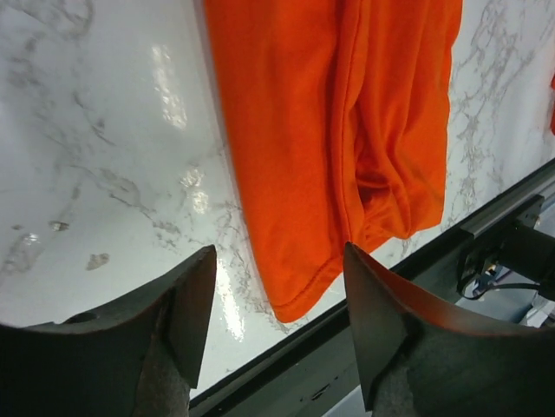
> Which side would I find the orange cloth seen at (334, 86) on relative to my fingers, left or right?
right
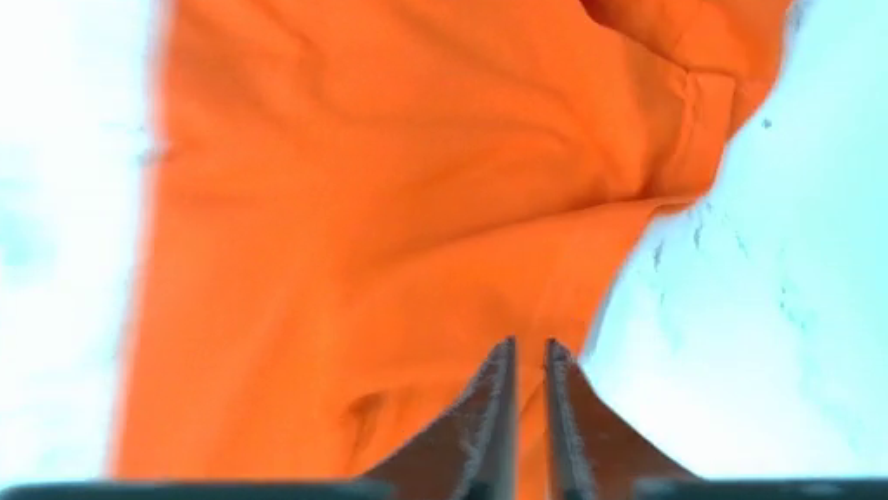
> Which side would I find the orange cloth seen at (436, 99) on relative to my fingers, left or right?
left
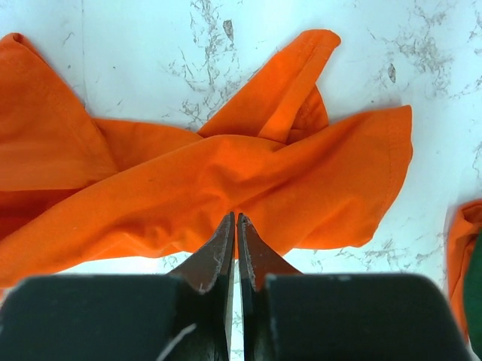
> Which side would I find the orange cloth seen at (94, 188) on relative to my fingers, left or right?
left
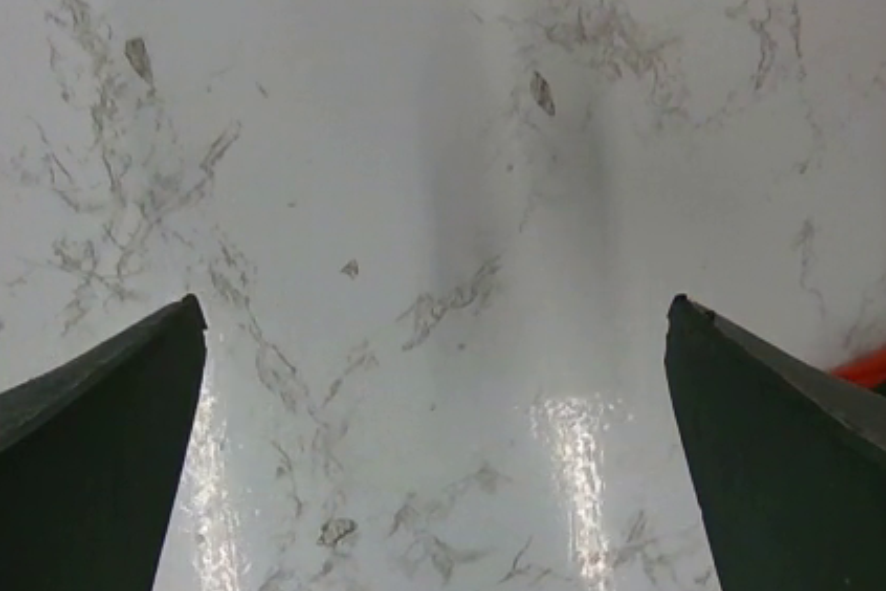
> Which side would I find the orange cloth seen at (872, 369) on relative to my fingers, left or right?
right
